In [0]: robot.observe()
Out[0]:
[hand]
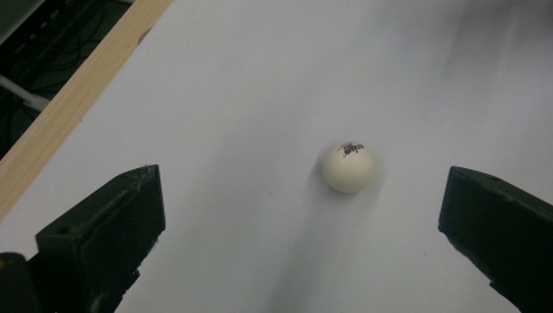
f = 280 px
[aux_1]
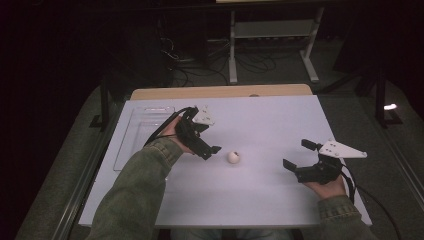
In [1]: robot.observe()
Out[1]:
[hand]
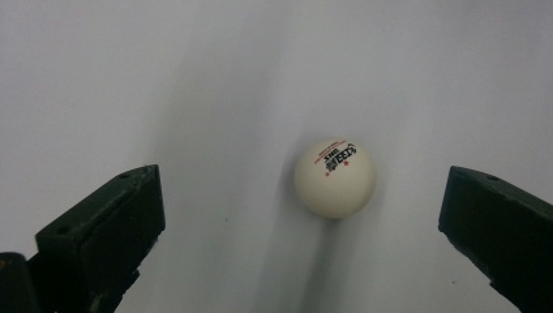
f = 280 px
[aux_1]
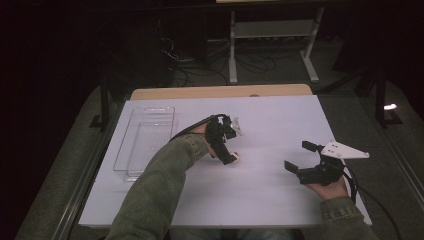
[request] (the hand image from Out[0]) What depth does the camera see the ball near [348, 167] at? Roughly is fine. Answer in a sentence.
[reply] It's about 8 inches away.
